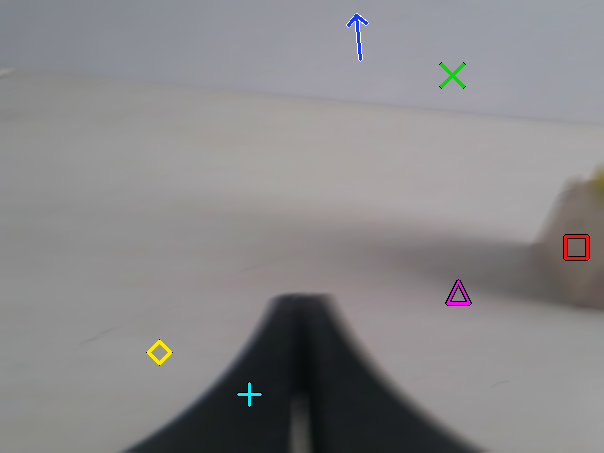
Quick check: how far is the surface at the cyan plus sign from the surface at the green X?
65.8 centimetres
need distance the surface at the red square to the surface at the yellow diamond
33.6 centimetres
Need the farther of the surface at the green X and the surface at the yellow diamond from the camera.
the surface at the green X
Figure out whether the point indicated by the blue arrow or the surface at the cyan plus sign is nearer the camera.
the surface at the cyan plus sign
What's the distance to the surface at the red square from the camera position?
38.7 centimetres
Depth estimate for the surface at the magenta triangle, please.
38.3 centimetres
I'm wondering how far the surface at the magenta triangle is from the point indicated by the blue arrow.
39.5 centimetres
